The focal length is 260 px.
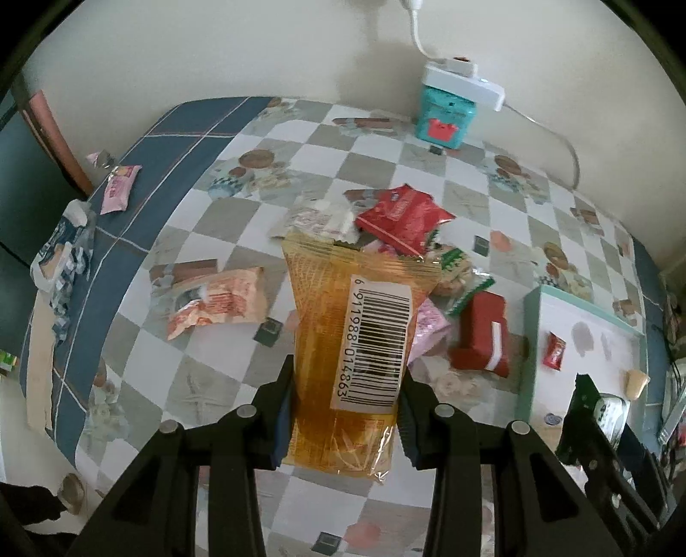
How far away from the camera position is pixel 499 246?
265 millimetres

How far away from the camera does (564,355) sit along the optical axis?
0.213 m

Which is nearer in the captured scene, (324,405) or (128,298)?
(324,405)

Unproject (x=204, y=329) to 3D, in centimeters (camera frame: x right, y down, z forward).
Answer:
(-12.7, 3.2, 21.9)

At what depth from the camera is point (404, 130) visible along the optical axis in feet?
1.133

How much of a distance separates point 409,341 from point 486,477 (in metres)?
0.202

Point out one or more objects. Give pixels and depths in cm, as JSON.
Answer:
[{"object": "orange packet", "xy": [347, 343], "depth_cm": 9.0}, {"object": "counter", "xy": [223, 240], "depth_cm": 25.6}]

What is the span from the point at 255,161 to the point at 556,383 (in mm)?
453

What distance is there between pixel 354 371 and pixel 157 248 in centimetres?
28.6

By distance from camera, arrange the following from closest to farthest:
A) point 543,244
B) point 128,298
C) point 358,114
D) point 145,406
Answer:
point 145,406 < point 128,298 < point 543,244 < point 358,114

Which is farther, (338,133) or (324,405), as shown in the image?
(338,133)

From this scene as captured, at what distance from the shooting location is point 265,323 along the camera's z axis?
8.83 inches

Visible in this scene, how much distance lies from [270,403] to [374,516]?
0.582ft

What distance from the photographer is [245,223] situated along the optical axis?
0.265 meters

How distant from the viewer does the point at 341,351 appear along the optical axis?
90 millimetres

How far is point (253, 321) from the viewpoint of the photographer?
193mm

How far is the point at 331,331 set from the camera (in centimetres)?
9.1

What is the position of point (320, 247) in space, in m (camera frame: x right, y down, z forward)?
(-0.009, -0.020, 0.110)
